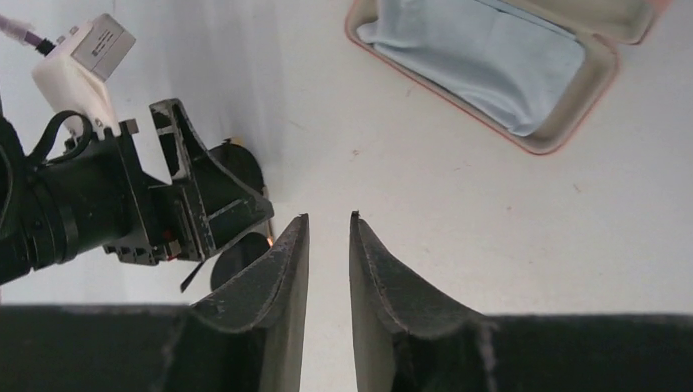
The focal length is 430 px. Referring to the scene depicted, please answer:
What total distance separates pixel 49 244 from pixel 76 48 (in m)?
0.112

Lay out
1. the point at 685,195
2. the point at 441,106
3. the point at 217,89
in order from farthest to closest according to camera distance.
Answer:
the point at 217,89, the point at 441,106, the point at 685,195

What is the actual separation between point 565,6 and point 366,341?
0.217 metres

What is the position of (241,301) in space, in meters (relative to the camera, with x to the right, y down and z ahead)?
(-0.019, 0.019, 0.079)

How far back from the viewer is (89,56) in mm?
244

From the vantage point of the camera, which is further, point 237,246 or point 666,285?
point 237,246

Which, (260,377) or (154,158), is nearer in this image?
(260,377)

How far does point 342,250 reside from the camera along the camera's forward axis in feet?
1.078

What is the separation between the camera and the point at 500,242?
0.904 ft

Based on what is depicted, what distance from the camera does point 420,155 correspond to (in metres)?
0.295

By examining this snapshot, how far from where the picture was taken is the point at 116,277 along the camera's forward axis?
46.1cm

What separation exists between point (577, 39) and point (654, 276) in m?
0.136

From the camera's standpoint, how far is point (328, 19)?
0.317 m

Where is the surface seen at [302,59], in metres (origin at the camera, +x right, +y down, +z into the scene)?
(-0.034, -0.106, 0.330)

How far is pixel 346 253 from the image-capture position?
0.328m

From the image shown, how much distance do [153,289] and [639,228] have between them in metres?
0.413

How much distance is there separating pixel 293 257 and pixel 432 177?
0.202 metres

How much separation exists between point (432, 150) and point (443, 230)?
2.13 inches

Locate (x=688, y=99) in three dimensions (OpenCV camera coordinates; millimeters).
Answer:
(178, -50, 226)

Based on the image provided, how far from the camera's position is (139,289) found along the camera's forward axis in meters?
0.445

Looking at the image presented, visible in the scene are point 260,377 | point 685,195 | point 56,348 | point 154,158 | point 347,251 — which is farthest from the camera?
point 154,158

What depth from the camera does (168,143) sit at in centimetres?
25.5

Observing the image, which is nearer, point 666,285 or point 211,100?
point 666,285
